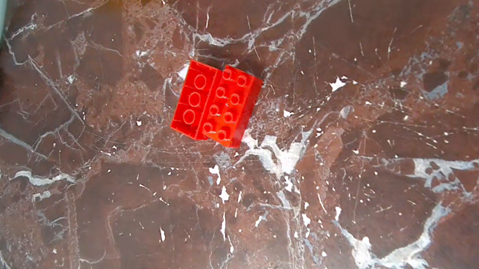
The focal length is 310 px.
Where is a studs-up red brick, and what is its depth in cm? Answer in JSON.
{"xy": [217, 99], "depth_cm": 28.6}
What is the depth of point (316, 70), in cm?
27.3
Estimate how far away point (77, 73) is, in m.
0.38
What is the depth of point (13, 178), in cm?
41.5
